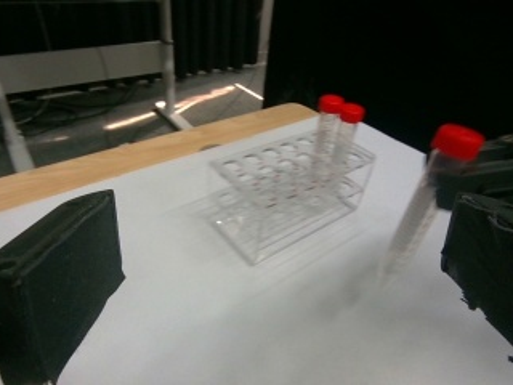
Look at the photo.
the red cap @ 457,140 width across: 21 millimetres.
